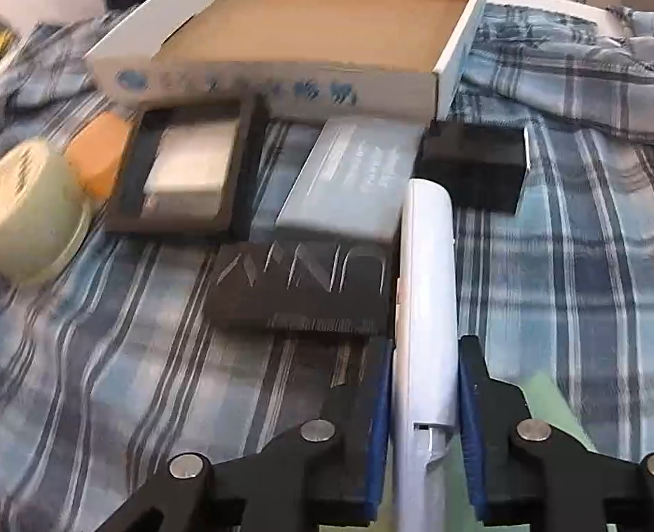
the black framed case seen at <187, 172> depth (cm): 19
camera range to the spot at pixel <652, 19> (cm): 21
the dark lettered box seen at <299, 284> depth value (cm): 15
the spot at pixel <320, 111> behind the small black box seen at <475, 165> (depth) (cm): 5
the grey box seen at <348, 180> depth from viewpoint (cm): 17
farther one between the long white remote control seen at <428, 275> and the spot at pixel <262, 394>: spot at pixel <262, 394>
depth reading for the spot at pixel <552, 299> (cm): 14
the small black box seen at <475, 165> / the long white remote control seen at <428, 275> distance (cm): 6
